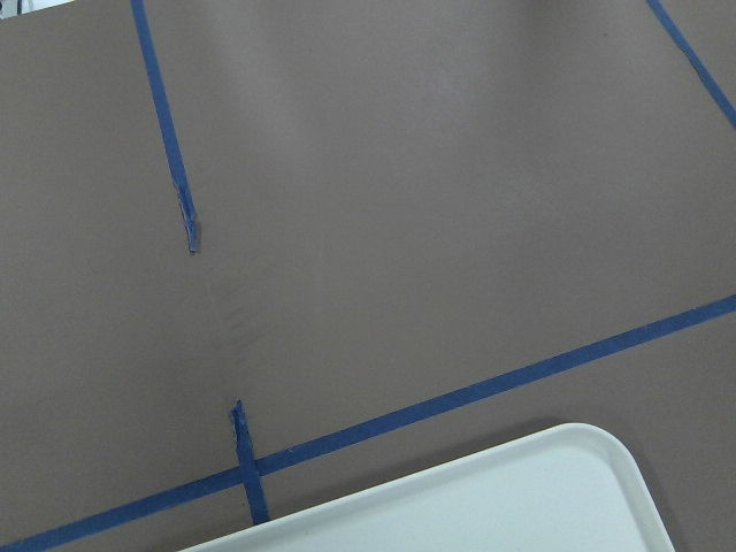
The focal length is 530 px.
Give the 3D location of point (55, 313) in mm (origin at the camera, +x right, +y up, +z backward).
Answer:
(-204, -22, -348)

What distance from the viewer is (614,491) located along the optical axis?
0.305m

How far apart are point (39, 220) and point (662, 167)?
439mm

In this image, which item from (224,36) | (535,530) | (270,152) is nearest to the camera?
(535,530)

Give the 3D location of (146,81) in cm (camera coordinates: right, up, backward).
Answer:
(-17.0, 15.2, -41.0)

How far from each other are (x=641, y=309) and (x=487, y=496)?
6.08 inches

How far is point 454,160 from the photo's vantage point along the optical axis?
383mm

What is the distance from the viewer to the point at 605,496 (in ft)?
0.998

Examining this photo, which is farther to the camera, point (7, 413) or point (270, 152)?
point (270, 152)

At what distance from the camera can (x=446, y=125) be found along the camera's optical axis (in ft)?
1.289

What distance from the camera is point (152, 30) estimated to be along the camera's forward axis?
427 mm

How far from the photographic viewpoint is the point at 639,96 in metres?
0.399

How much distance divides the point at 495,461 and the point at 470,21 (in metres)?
0.332

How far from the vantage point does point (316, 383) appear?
1.083ft

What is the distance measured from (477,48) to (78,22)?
321 millimetres

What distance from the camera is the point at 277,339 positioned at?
34.0 centimetres

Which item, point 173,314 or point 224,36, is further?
point 224,36

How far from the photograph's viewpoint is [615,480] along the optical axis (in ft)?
1.006

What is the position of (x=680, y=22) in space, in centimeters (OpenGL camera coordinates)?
(24.8, 20.5, -42.3)

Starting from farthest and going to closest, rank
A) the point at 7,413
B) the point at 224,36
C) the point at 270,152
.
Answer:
the point at 224,36
the point at 270,152
the point at 7,413

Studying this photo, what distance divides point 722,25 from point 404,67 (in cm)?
25.8

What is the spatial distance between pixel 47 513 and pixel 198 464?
3.51 inches
